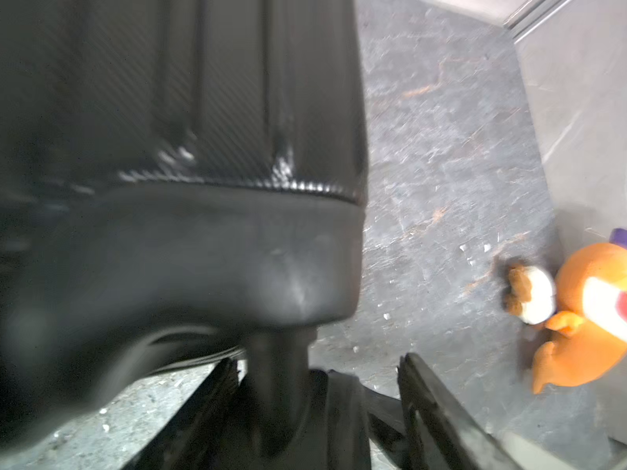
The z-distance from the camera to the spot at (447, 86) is 402 mm.
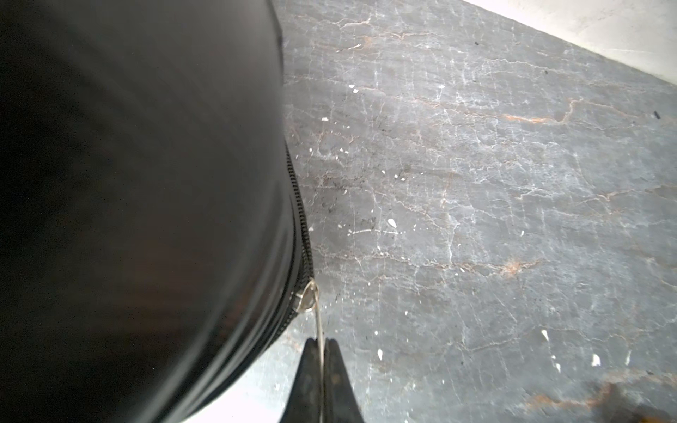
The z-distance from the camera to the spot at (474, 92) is 283 mm.
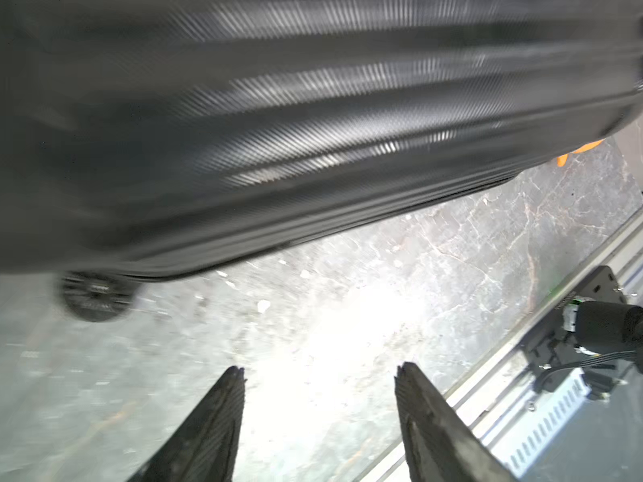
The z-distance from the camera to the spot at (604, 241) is 425 mm.
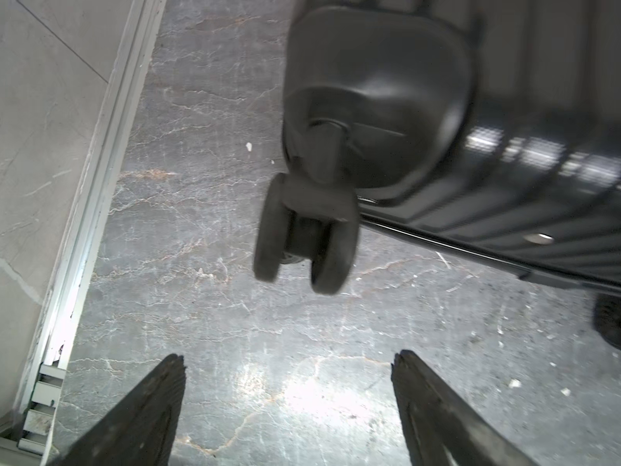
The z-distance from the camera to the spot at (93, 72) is 325 mm.
